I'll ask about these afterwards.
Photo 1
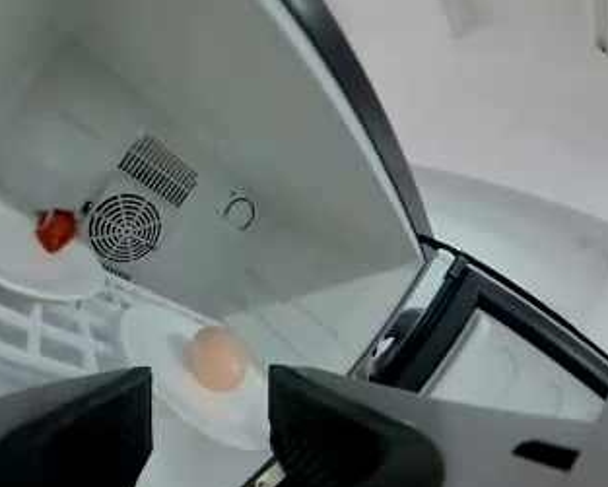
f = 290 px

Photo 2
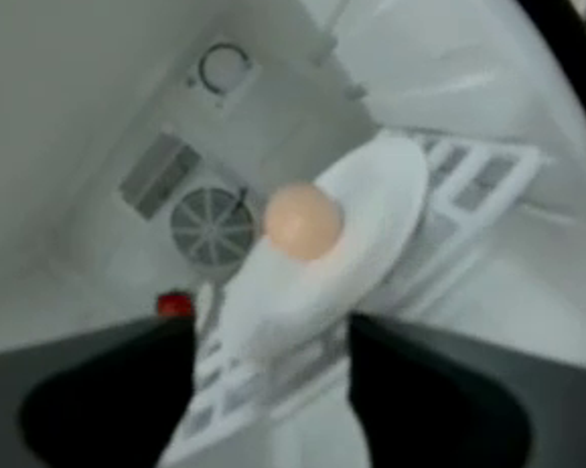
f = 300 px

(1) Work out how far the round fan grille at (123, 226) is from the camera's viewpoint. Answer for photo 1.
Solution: 262 millimeters.
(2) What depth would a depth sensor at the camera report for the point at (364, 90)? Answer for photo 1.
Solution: 147 millimeters.
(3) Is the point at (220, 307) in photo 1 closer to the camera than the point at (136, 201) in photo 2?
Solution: No.
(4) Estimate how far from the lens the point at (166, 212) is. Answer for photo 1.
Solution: 299 millimeters.
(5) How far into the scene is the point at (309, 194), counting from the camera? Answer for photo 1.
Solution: 276 millimeters.
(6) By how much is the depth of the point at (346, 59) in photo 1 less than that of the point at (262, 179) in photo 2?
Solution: 143 millimeters.
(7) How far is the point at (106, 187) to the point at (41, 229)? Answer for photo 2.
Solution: 86 millimeters.
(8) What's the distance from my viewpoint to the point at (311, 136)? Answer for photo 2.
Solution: 261 millimeters.
